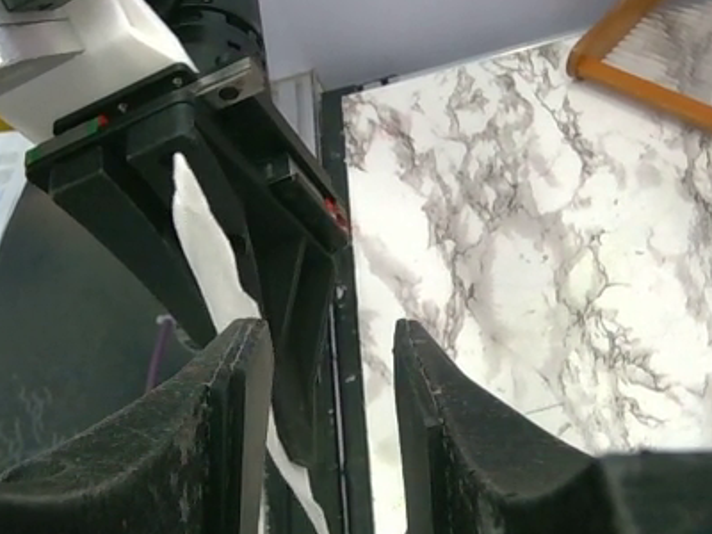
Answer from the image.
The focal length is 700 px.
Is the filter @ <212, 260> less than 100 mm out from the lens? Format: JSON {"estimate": false}
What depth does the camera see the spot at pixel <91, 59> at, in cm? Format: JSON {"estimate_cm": 19.2}
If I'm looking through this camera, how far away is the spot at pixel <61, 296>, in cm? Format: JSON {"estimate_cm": 72.8}
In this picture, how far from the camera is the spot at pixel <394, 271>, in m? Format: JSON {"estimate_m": 0.633}
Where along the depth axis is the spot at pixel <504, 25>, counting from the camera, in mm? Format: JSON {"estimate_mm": 768}
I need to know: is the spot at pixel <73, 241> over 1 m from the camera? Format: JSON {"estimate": false}
